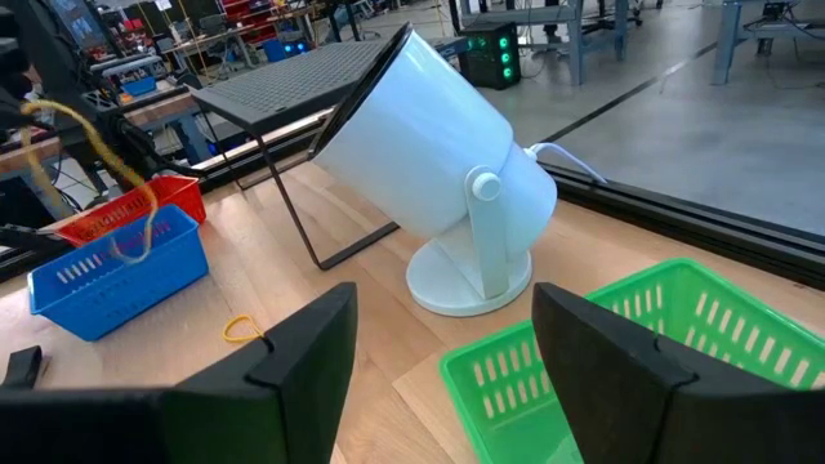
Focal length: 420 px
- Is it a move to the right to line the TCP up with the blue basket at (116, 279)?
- no
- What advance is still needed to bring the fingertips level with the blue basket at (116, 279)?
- 0.252 m
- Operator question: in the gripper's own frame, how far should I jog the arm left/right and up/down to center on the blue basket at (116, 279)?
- 0.288 m to the left / 0.123 m down
